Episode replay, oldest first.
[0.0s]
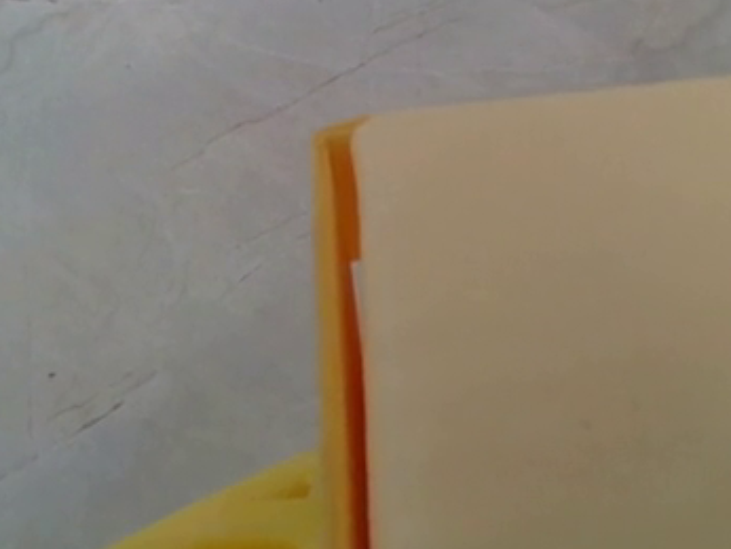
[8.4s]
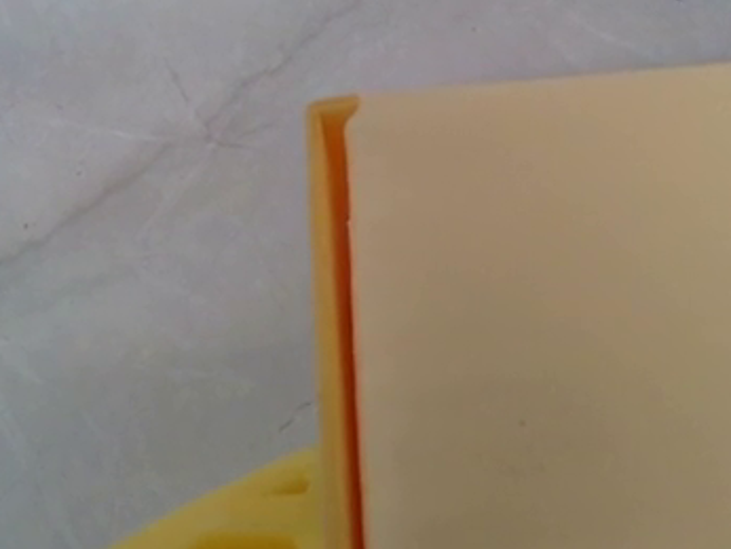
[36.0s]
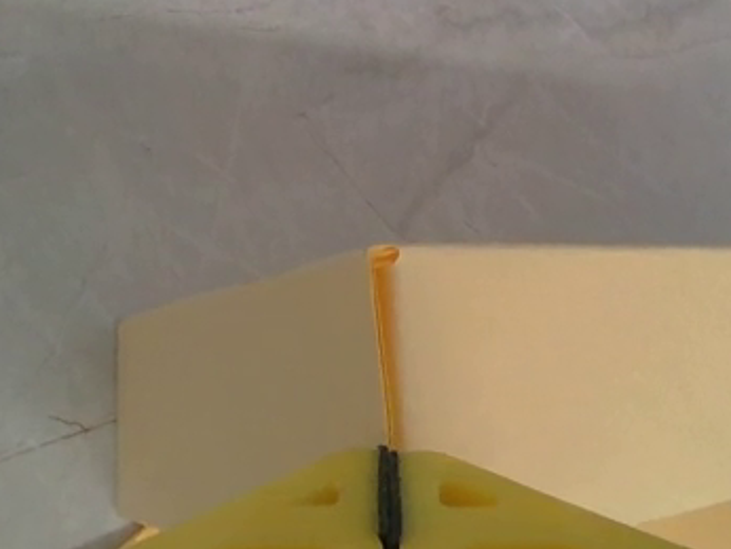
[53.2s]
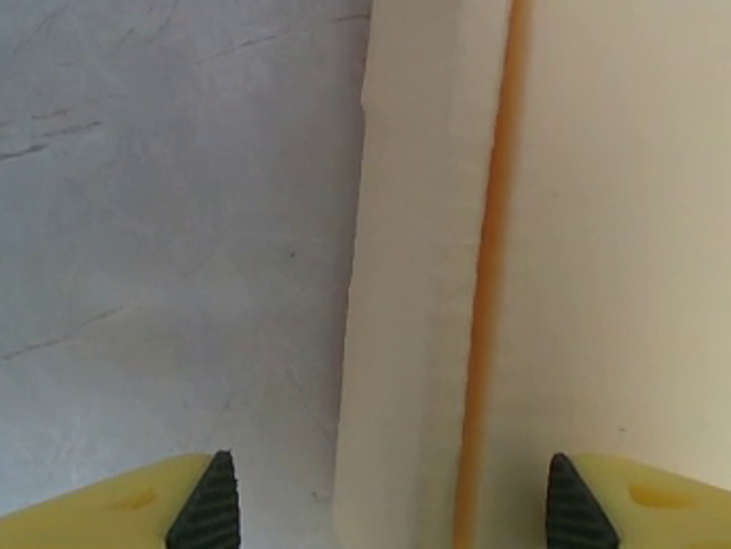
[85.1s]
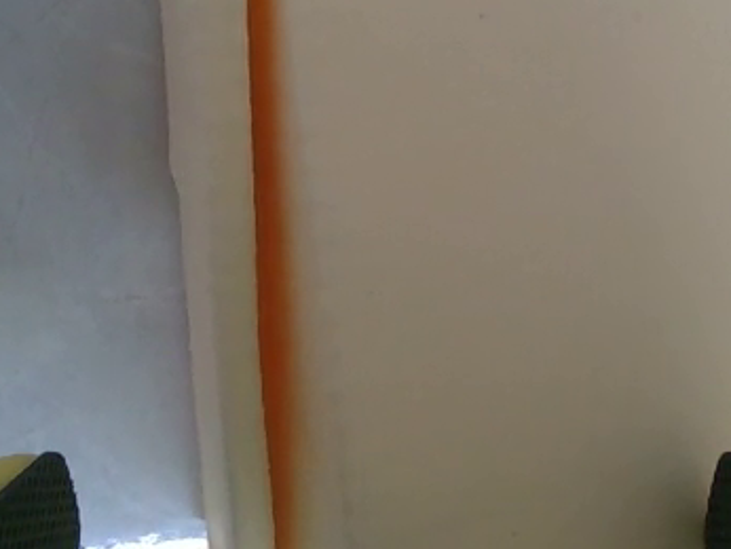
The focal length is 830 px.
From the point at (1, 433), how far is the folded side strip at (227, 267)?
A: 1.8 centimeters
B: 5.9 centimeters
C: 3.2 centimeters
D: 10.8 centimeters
B
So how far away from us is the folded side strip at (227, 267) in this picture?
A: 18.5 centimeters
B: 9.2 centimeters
B
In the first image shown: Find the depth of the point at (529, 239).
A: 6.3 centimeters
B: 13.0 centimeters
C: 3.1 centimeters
A
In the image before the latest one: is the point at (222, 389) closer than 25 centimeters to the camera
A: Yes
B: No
A
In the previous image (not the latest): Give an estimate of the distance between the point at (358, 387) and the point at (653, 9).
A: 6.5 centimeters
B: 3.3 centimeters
A
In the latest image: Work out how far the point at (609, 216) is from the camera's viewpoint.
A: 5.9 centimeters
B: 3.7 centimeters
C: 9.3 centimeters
C
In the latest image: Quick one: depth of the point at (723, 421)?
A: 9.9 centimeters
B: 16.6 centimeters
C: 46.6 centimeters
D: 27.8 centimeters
A
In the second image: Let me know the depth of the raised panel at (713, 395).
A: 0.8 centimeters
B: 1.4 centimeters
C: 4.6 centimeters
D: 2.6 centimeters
C
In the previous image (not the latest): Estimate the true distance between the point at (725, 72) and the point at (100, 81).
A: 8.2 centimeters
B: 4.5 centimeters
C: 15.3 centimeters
A
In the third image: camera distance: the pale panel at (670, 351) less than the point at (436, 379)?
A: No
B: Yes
A
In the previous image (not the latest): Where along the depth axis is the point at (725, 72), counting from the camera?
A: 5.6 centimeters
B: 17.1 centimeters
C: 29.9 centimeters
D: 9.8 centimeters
D
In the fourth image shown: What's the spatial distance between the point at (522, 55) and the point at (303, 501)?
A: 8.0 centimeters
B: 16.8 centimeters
A
